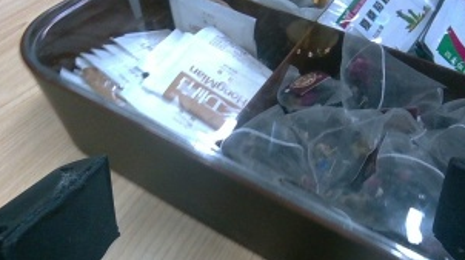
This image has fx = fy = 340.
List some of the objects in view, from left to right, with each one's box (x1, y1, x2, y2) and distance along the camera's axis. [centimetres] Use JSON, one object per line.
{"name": "white green tea packet", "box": [59, 68, 92, 91], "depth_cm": 20.1}
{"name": "white green tea packet", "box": [80, 45, 143, 103], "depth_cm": 21.4}
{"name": "white green tea packet", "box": [111, 29, 171, 63], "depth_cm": 22.8}
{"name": "white green tea packet", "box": [140, 29, 192, 74], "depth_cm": 22.6}
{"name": "white green tea packet", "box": [143, 28, 271, 135], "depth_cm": 19.5}
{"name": "clear plastic pouch", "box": [220, 106, 313, 188], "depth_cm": 14.8}
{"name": "clear plastic pouch", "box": [277, 66, 342, 112], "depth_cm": 18.1}
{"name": "clear plastic pouch", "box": [286, 106, 385, 197], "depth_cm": 15.9}
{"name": "clear plastic pouch", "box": [340, 31, 443, 114], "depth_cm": 18.3}

